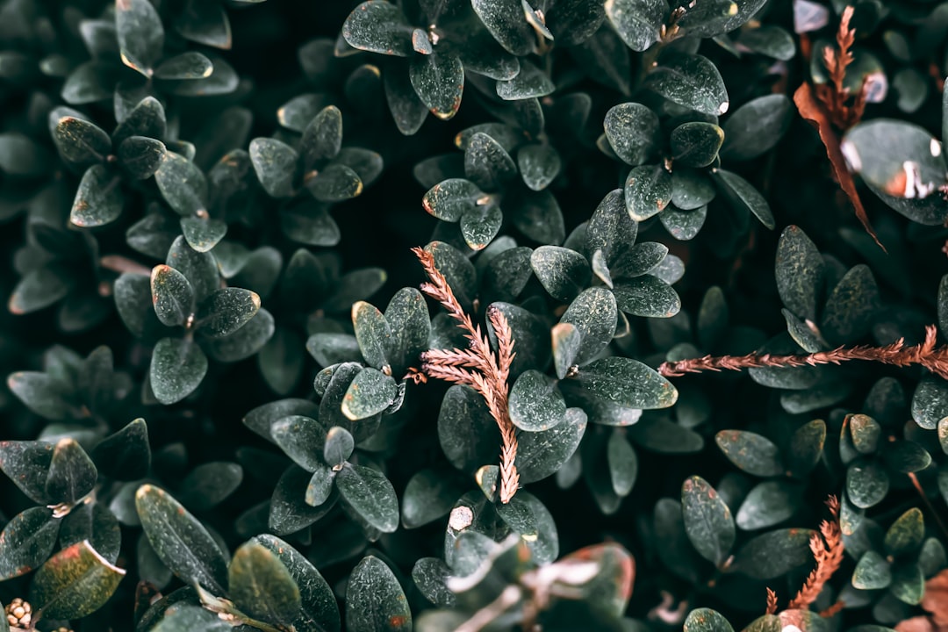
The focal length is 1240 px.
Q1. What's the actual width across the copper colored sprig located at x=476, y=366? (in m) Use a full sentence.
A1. The copper colored sprig located at x=476, y=366 has a width of 0.017 m.

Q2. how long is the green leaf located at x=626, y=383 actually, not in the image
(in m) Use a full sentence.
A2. The longest visible dimension of the green leaf located at x=626, y=383 is 0.019 m.

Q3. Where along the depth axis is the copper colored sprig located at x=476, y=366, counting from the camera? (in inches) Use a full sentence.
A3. The distance between the lens and the copper colored sprig located at x=476, y=366 is 8.8 in.

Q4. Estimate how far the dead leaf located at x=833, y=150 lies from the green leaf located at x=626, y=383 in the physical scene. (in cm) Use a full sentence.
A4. Between the green leaf located at x=626, y=383 and the dead leaf located at x=833, y=150, the distance is 6.7 cm.

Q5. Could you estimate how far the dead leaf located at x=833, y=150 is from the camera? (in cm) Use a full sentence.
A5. The dead leaf located at x=833, y=150 appears at a camera distance of 24.7 cm.

